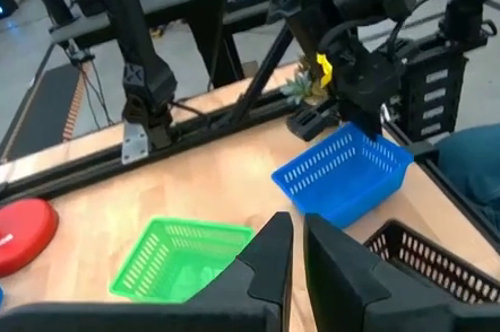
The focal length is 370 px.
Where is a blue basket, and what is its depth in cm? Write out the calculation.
Pixel: (344, 176)
Edge pixels: (298, 208), (391, 142)
Apparent span = √((391 - 298)² + (208 - 142)²) = 114 px
Physical span ≈ 15.3 cm
Depth = focal length · physical span / apparent span = 370 · 15.3 / 114 = 49.7 cm
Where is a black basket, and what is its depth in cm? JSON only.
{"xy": [416, 256], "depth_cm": 39.6}
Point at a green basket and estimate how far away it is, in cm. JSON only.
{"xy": [186, 250], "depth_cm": 50.0}
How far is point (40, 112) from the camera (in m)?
2.772
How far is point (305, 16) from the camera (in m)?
0.376
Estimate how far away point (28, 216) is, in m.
0.596
